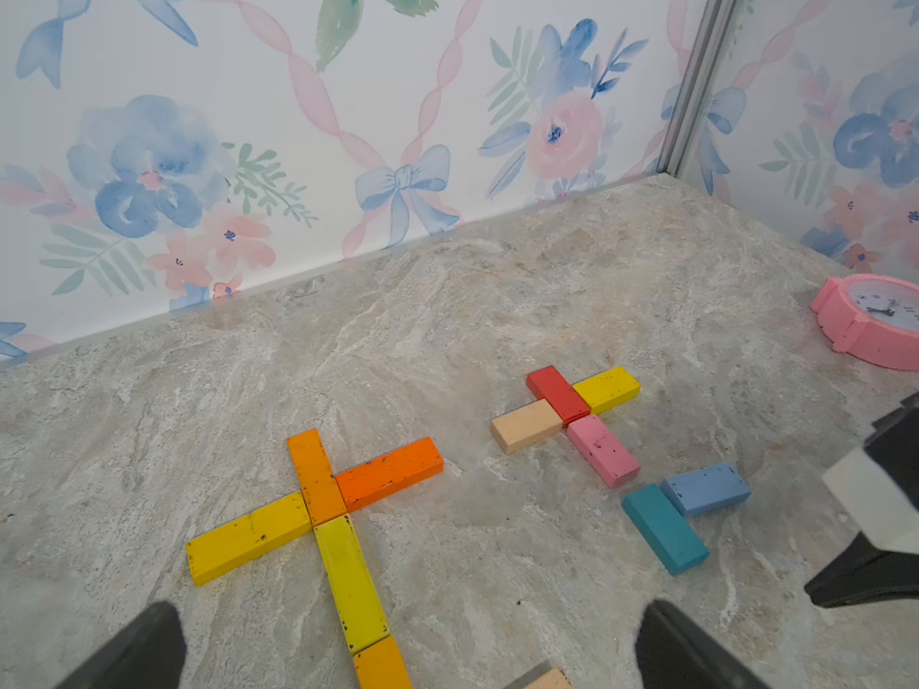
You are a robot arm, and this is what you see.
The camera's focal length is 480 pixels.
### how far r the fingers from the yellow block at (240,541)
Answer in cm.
30.7 centimetres

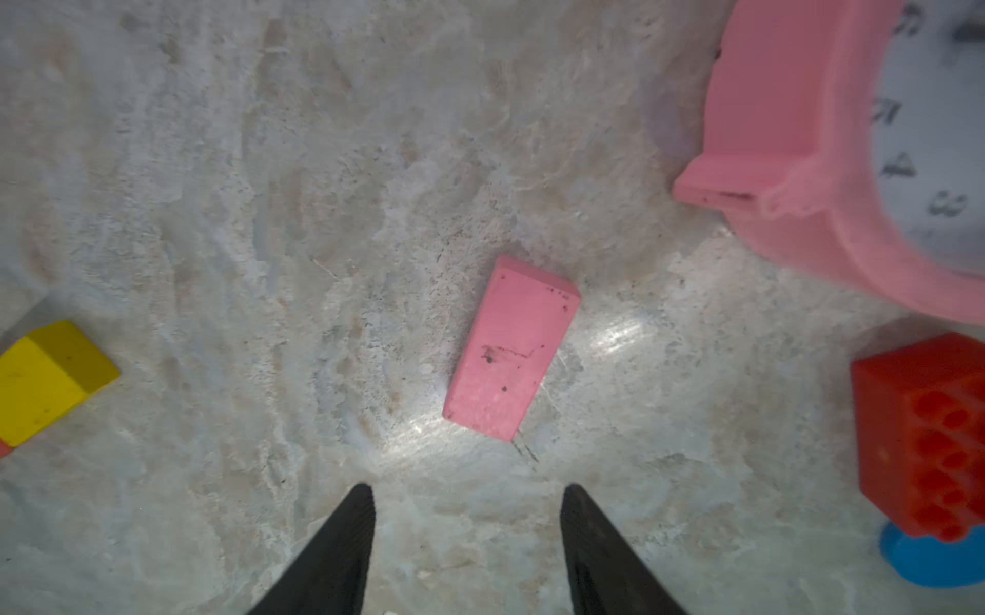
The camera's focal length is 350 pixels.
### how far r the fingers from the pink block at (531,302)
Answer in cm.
6.0 centimetres

